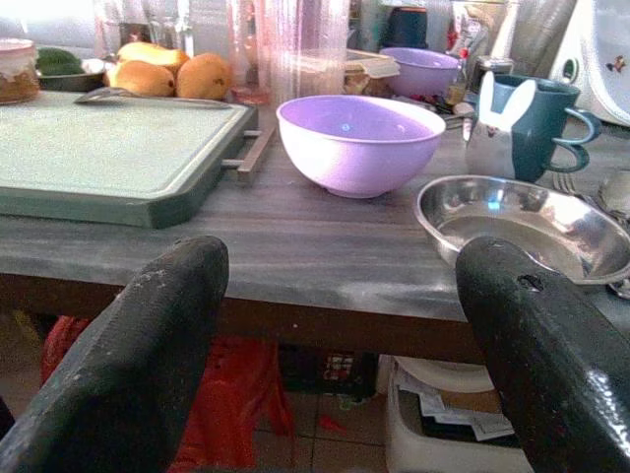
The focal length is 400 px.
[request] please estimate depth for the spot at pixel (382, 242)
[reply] 0.283 metres
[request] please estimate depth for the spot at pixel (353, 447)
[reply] 0.869 metres
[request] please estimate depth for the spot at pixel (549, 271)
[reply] 0.077 metres
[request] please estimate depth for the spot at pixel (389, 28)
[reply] 0.750 metres
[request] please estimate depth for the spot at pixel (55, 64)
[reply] 0.566 metres
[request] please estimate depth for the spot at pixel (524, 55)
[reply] 0.749 metres
